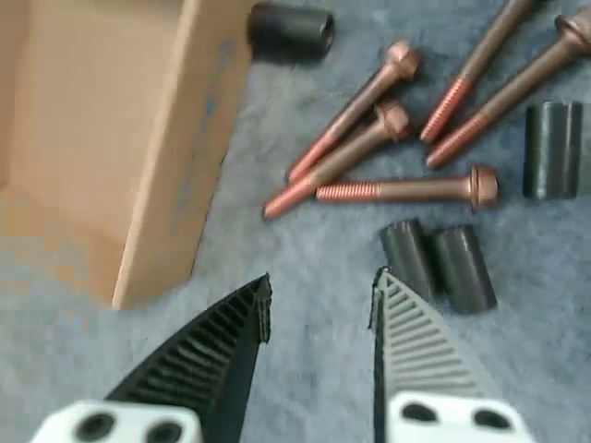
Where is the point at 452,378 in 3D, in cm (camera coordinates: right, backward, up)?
(3.1, -8.4, -3.1)

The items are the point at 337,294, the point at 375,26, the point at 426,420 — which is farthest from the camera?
the point at 337,294

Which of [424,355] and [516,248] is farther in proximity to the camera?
[516,248]

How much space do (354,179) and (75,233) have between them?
156mm

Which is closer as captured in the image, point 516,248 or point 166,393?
point 166,393

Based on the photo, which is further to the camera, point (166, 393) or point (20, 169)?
point (20, 169)

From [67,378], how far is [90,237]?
0.345 feet

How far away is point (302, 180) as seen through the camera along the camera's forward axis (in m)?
0.189

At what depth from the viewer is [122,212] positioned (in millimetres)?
232

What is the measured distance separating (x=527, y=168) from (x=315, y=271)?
100 millimetres

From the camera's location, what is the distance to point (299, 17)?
0.589 feet

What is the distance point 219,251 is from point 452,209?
11.7 cm

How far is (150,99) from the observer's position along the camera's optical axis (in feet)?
0.717

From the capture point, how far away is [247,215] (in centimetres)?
21.2

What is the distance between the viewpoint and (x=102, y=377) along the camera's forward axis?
259 millimetres

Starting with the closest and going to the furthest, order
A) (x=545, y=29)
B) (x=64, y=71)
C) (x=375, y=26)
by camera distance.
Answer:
(x=545, y=29) → (x=375, y=26) → (x=64, y=71)

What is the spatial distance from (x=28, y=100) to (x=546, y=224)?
0.920 ft

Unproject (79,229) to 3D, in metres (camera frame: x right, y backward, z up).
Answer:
(-0.122, -0.238, -0.005)

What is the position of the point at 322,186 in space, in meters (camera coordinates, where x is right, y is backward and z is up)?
(0.012, -0.189, 0.016)

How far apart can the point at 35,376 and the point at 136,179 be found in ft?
0.535

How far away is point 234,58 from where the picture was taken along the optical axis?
7.26 inches

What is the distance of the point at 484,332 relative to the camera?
18.0 cm

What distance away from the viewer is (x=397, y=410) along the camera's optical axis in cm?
7.4
